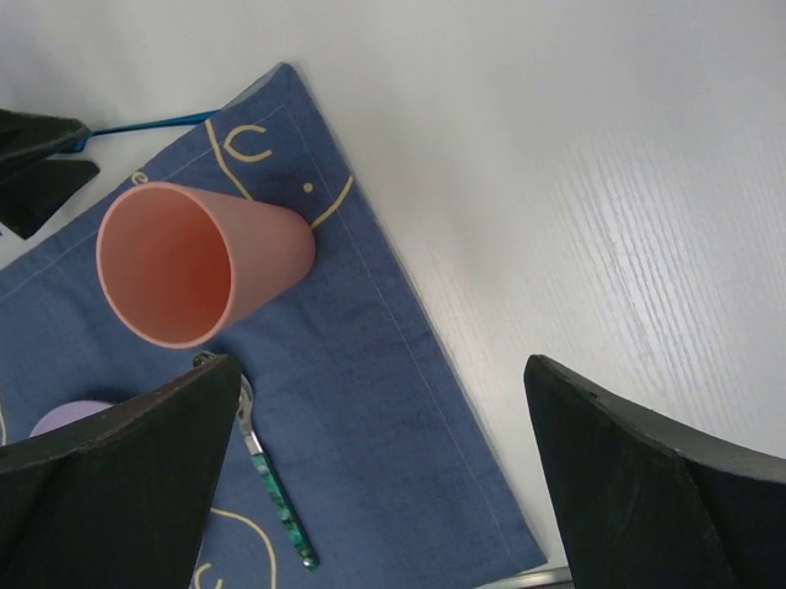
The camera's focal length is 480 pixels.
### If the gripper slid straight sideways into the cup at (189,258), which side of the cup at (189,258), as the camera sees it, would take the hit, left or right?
right

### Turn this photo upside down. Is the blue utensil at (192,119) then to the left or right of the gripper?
right

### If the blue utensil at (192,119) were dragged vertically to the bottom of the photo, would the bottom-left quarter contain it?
yes

